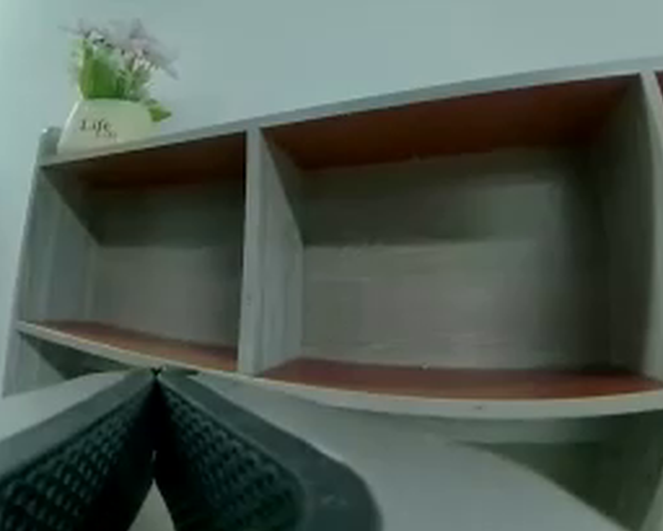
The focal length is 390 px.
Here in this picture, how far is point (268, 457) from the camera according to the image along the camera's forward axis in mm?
80

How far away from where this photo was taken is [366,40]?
445mm

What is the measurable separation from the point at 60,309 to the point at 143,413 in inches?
17.69

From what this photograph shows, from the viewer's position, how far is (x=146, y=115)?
0.43 m

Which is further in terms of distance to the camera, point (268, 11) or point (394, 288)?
point (268, 11)

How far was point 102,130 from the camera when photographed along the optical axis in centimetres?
38.1

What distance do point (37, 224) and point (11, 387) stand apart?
0.21m

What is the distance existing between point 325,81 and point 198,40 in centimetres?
22.7

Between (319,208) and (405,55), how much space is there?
0.667ft

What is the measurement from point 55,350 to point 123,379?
452 millimetres

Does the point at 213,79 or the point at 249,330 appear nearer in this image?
the point at 249,330

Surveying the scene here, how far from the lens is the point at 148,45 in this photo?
1.289 feet

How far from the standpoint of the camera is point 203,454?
9.5 cm

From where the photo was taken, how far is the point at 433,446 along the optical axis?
3.69 inches

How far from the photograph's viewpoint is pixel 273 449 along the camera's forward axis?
8.2cm

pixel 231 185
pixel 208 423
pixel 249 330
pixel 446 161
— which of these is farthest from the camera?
pixel 231 185

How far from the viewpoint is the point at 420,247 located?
1.374 ft

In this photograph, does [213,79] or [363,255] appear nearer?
[363,255]

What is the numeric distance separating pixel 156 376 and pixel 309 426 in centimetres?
4.5

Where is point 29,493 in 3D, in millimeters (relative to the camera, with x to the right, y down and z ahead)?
(-51, 48, 57)

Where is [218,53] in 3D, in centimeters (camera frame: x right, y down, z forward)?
(-14.4, -30.2, 49.1)

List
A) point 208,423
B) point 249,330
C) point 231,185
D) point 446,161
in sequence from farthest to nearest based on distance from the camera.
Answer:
1. point 231,185
2. point 446,161
3. point 249,330
4. point 208,423

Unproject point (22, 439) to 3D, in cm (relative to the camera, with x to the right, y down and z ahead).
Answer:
(-5.8, 4.0, 6.3)
